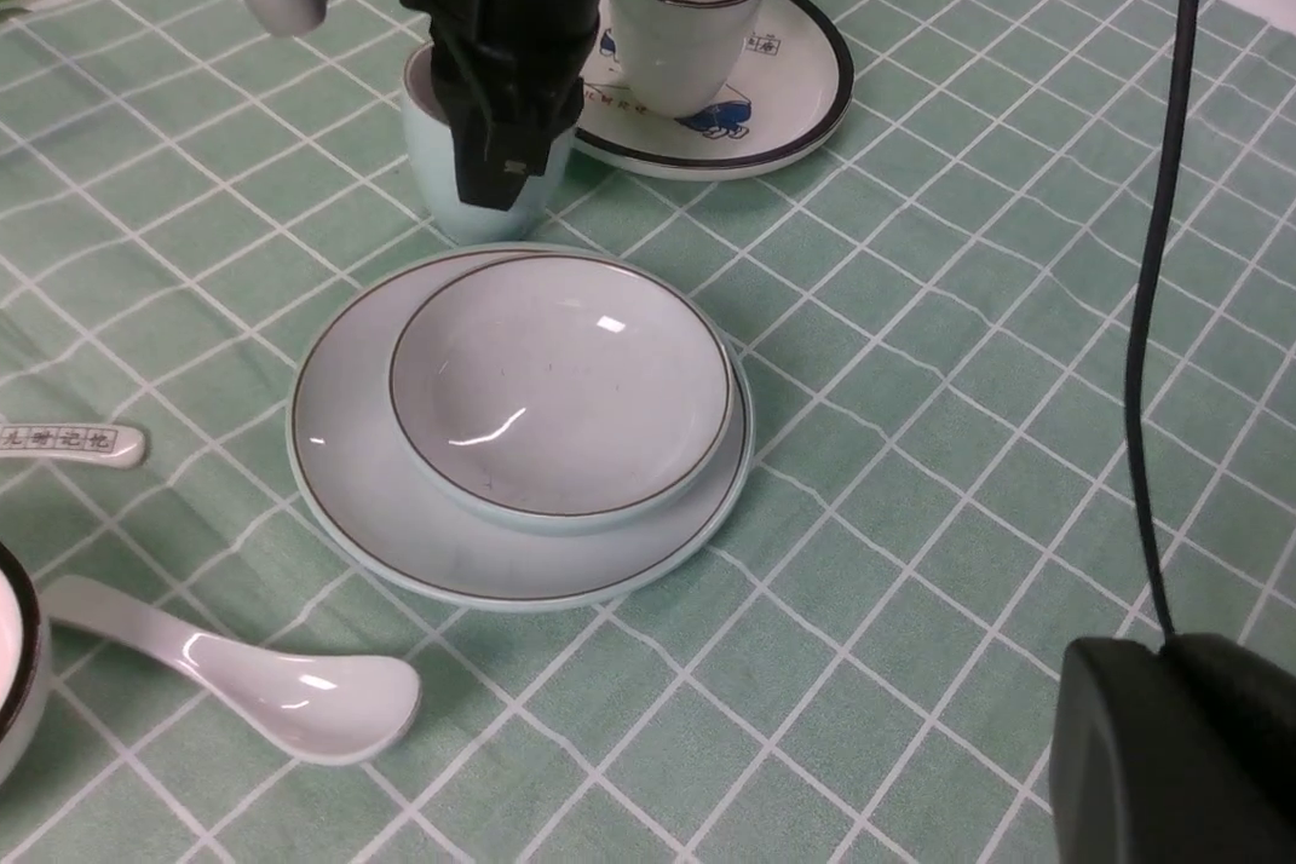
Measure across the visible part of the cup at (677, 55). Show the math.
True size ≈ 6.2 cm
Edges: (616, 55), (738, 55)
Apparent size = 738 - 616 = 122 px
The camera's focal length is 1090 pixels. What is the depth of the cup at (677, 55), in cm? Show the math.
Distance = focal length · true size / apparent size = 1090 · 6.2 / 122 = 55.4 cm
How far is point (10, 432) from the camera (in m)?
0.408
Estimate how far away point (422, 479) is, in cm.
42.3
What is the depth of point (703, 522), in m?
0.416
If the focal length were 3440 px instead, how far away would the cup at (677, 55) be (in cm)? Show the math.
Distance = focal length · true size / apparent size = 3440 · 6.2 / 122 = 174.8 cm
